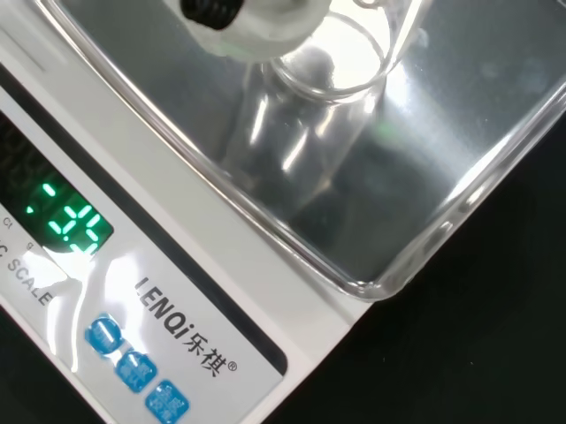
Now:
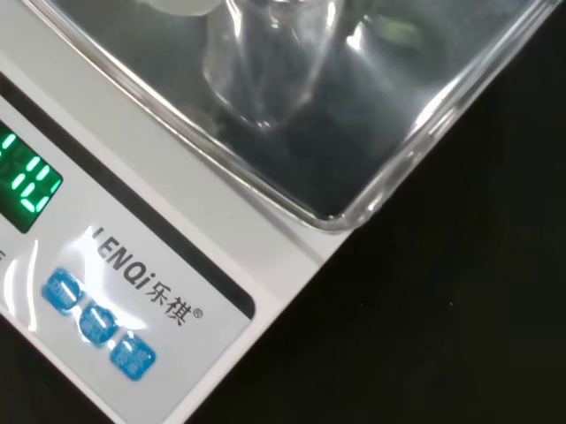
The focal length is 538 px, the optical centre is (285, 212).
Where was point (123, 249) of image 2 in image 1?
[165, 299]
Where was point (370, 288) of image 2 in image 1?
[396, 342]
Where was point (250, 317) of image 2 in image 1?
[282, 373]
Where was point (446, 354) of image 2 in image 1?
[468, 413]
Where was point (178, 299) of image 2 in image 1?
[214, 350]
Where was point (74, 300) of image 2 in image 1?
[115, 345]
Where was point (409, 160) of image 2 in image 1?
[444, 230]
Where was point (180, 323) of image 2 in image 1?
[215, 374]
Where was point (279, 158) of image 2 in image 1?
[320, 223]
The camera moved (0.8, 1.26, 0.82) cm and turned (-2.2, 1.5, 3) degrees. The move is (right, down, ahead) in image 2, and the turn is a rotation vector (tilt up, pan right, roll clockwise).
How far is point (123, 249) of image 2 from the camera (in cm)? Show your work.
Same point in image 1: (165, 299)
Lens distortion: small
Corrected for the turn = (165, 299) rotated by (2.2, -1.5, -3) degrees = (155, 285)
Shift in y = 285 - 249 = 36 px
Pixels from centre = 285 - 212 = 73 px
Depth = (focal length * move down - pixels from centre * move ahead) / shift = (538 * 1.26 - 73 * 0.82) / 36 = (677.88 - 59.86) / 36 = 618.02 / 36 = 17.2 cm
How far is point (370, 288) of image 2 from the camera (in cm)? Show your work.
Same point in image 1: (396, 342)
Lens distortion: small
Corrected for the turn = (396, 342) rotated by (2.2, -1.5, -3) degrees = (387, 314)
Shift in y = 314 - 288 = 26 px
Pixels from centre = 314 - 212 = 102 px
Depth = (focal length * move down - pixels from centre * move ahead) / shift = (538 * 1.26 - 102 * 0.82) / 26 = (677.88 - 83.64) / 26 = 594.24 / 26 = 22.9 cm
